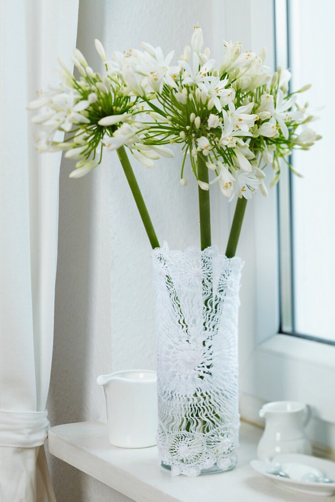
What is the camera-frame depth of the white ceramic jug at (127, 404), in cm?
162.6
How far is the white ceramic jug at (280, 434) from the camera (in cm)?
165.5
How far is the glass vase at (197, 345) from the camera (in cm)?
156.4
